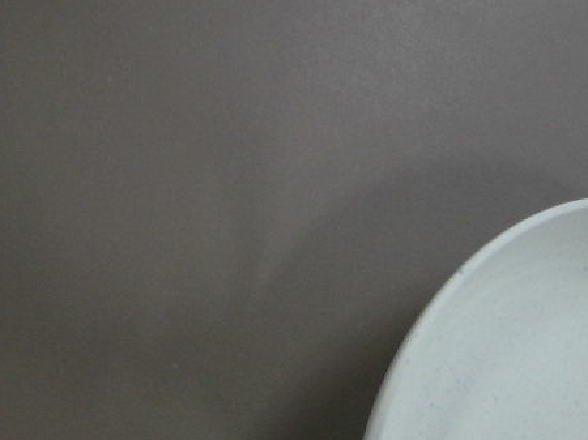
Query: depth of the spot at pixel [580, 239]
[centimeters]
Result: It's about 19.4 cm away.
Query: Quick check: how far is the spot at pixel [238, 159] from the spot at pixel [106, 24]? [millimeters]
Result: Approximately 59 mm.
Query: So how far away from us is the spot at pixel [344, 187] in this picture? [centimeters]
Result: Roughly 20.6 cm from the viewpoint.
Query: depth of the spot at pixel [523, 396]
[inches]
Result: About 7.6 in from the camera.
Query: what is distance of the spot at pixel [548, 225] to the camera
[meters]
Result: I'd estimate 0.186 m.
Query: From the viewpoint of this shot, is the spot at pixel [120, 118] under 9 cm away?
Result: no
